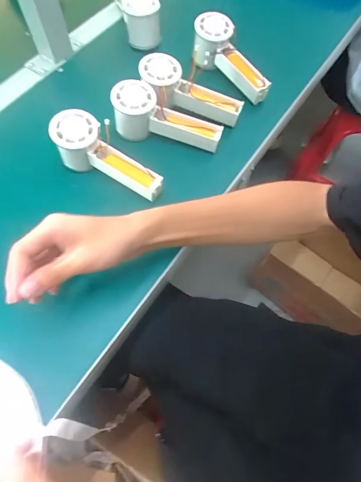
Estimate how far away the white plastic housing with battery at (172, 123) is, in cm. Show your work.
Edges: (113, 110), (223, 126)
True size ≈ 15.6 cm
Size in the image = √((223 − 113)² + (126 − 110)²) = 111 px
Focal length ≈ 330 px
Distance from the camera = focal length × true size / size in the image = 330 × 15.6 / 111 = 46.4 cm
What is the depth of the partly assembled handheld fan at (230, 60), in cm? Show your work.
Edges: (199, 15), (255, 105)
True size ≈ 16.3 cm
Size in the image = √((255 − 199)² + (105 − 15)²) = 106 px
Distance from the camera = focal length × true size / size in the image = 330 × 16.3 / 106 = 50.7 cm
